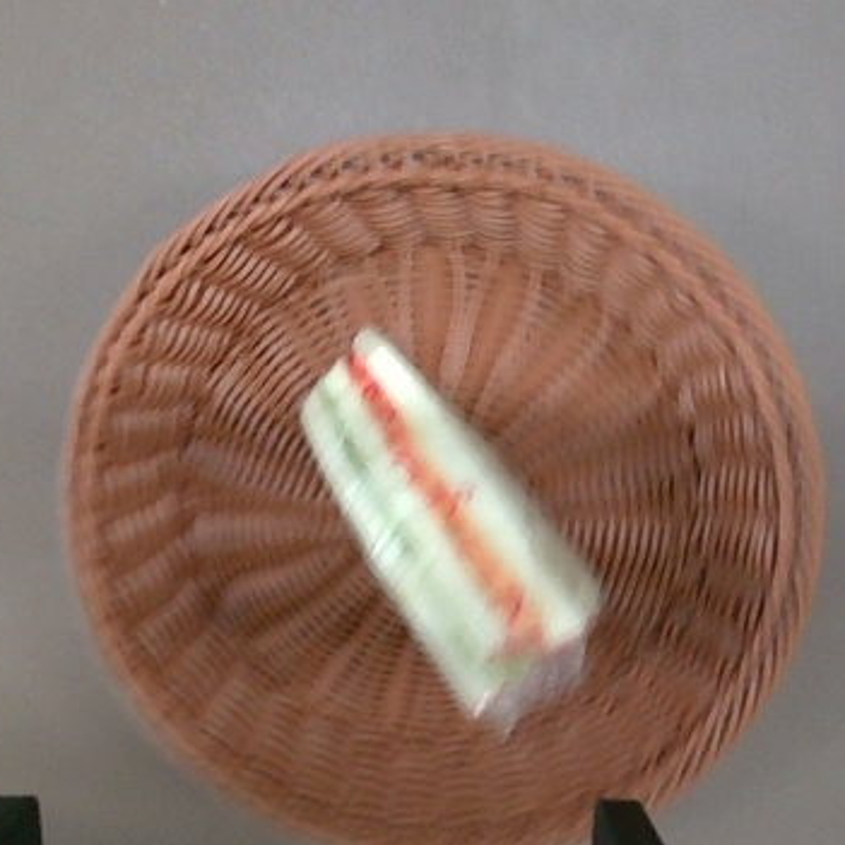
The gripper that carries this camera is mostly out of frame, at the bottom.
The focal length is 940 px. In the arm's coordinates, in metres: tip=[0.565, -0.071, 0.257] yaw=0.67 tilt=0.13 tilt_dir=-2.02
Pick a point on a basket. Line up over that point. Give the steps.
Basket: at (198, 648)
Going straight down, the gripper lands at: (410, 565)
Offset right in the image ≈ -0.103 m
Offset up in the image ≈ -0.064 m
Image right, in the arm's axes = (cos(yaw), sin(yaw)) = (cos(0.67), sin(0.67)) = (0.784, 0.621)
Image up, in the arm's axes = (-sin(yaw), cos(yaw)) = (-0.621, 0.784)
Move = offset right × image right + offset up × image up = -0.103 × (0.784, 0.621) + (-0.064) × (-0.621, 0.784) = (-0.041, -0.114) m
Target = tip + move = (0.565, -0.071) + (-0.041, -0.114) = (0.524, -0.185) m
Distance to move = √((-0.041)² + (-0.114)²) = 0.121 m
Lined up before moving (within 0.02 m)? 0.121 ≥ 0.02, so no
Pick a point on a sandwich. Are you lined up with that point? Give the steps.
Sandwich: at (448, 528)
Going straight down, the gripper lands at: (410, 565)
Offset right in the image ≈ 0.013 m
Offset up in the image ≈ 0.011 m
Image right, in the arm's axes = (cos(yaw), sin(yaw)) = (cos(0.67), sin(0.67)) = (0.784, 0.621)
Image up, in the arm's axes = (-sin(yaw), cos(yaw)) = (-0.621, 0.784)
Move = offset right × image right + offset up × image up = 0.013 × (0.784, 0.621) + 0.011 × (-0.621, 0.784) = (0.003, 0.017) m
Target = tip + move = (0.565, -0.071) + (0.003, 0.017) = (0.568, -0.054) m
Distance to move = √(0.003² + 0.017²) = 0.017 m
Lined up (within 0.02 m)? 0.017 < 0.02, so yes
